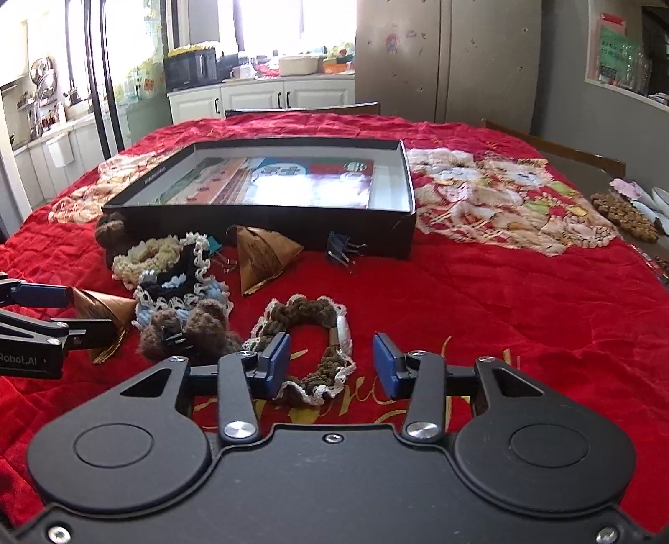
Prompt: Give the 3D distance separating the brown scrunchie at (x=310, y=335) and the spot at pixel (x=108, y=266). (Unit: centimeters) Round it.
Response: My estimate is 21 cm.

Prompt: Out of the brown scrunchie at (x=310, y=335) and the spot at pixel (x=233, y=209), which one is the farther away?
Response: Farther: the spot at pixel (x=233, y=209)

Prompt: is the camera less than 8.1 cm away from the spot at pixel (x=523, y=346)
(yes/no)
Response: no

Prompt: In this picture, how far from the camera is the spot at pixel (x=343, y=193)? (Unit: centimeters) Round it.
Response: 33 cm or so.

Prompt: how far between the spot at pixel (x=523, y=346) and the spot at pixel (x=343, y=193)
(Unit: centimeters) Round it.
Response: The distance is about 24 cm.

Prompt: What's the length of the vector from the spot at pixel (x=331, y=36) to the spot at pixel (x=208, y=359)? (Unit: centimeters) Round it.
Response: About 231 cm apart.

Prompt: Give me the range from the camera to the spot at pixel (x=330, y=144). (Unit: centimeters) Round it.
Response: That's 41 cm.

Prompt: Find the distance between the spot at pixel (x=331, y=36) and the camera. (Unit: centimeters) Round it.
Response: The depth is 177 cm.

